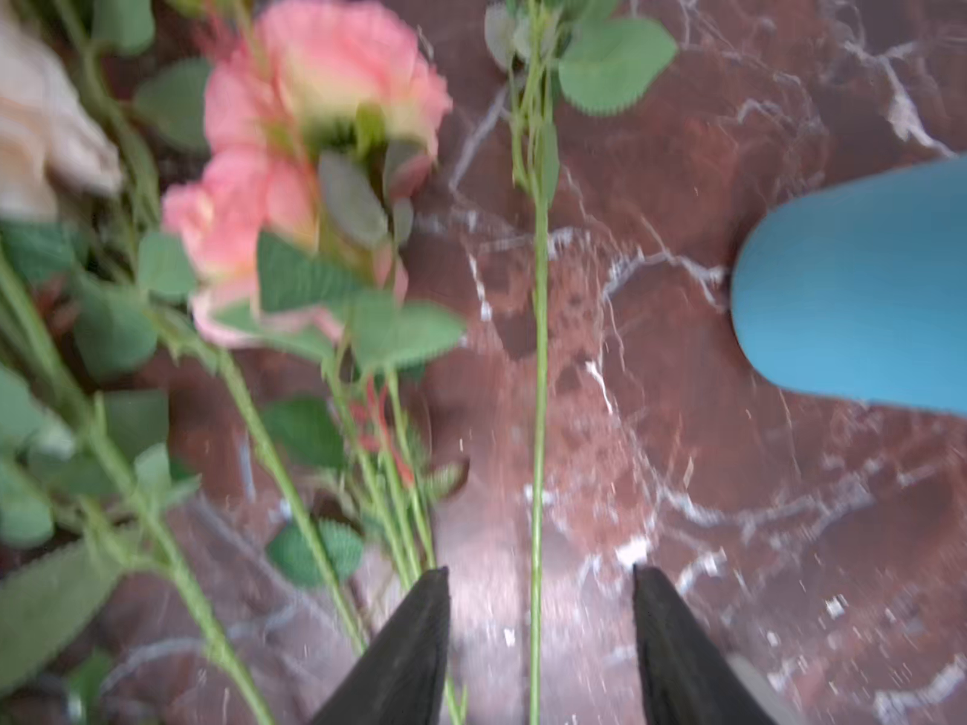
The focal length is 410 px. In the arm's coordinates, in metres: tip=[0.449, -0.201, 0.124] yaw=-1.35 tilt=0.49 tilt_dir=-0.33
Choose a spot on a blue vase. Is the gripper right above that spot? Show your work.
Blue vase: pixel (938, 301)
Where the gripper would land: (483, 455)
Offset right in the image ≈ 0.138 m
Offset up in the image ≈ 0.065 m
Image right, in the arm's axes = (cos(yaw), sin(yaw)) = (cos(-1.35), sin(-1.35)) = (0.219, -0.976)
Image up, in the arm's axes = (-sin(yaw), cos(yaw)) = (0.976, 0.219)
Move = offset right × image right + offset up × image up = 0.138 × (0.219, -0.976) + 0.065 × (0.976, 0.219) = (0.094, -0.120) m
Goal = tip + move = (0.449, -0.201) + (0.094, -0.120) = (0.543, -0.321) m
Length of the move = √(0.094² + (-0.120)²) = 0.152 m
Lined up (within 0.02 m)? 0.152 ≥ 0.02, so no
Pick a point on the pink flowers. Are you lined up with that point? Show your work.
Pink flowers: pixel (307, 154)
Where the gripper would land: (483, 455)
Offset right in the image ≈ -0.061 m
Offset up in the image ≈ 0.111 m
Image right, in the arm's axes = (cos(yaw), sin(yaw)) = (cos(-1.35), sin(-1.35)) = (0.219, -0.976)
Image up, in the arm's axes = (-sin(yaw), cos(yaw)) = (0.976, 0.219)
Move = offset right × image right + offset up × image up = -0.061 × (0.219, -0.976) + 0.111 × (0.976, 0.219) = (0.095, 0.084) m
Goal = tip + move = (0.449, -0.201) + (0.095, 0.084) = (0.544, -0.117) m
Length of the move = √(0.095² + 0.084²) = 0.127 m
Lined up (within 0.02 m)? 0.127 ≥ 0.02, so no
